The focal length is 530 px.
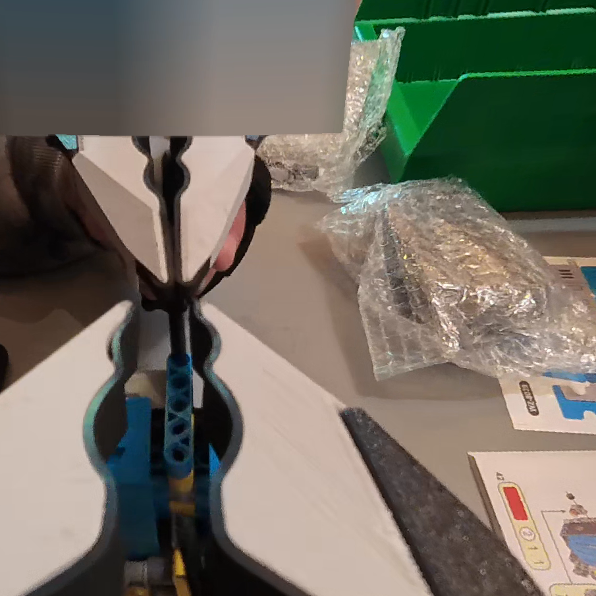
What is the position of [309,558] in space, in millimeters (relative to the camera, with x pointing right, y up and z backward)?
(1, -34, -68)

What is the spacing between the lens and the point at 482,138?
36.8 cm

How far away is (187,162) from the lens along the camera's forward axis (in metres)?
0.17

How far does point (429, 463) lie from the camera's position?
0.917 ft

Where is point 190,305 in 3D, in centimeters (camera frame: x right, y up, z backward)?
(-3.0, -0.2, -13.9)

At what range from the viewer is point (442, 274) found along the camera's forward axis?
30.8cm

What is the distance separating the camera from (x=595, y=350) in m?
0.31

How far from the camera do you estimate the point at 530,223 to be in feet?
1.38

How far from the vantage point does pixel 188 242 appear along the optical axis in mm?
150

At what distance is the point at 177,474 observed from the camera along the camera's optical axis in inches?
5.32

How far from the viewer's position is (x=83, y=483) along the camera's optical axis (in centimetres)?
7.2

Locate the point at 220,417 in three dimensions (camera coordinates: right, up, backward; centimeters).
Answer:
(-1.5, -2.3, -9.8)
